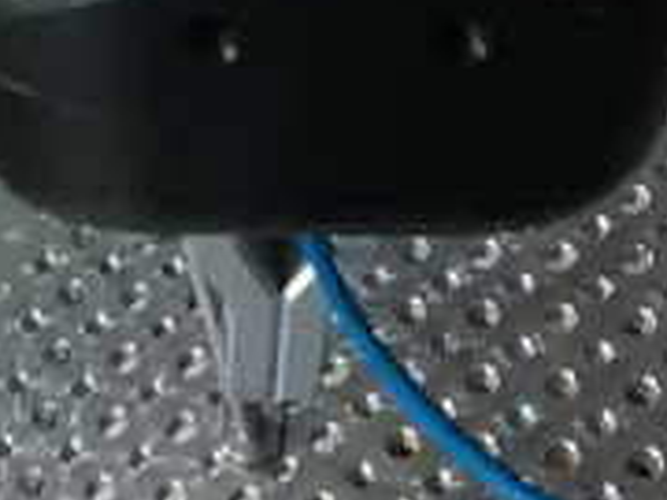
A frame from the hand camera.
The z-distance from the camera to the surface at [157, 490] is 0.298 m.
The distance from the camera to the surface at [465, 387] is 0.309 m.
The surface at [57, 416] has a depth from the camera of 0.311 m.
